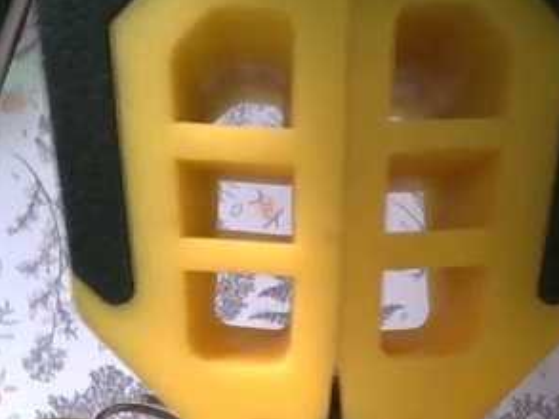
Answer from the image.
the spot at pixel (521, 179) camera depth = 3 inches
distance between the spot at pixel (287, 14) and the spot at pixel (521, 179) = 1 inch
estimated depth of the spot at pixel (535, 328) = 3 inches
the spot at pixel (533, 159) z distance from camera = 3 inches
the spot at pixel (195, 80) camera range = 3 inches
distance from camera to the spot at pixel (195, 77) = 3 inches
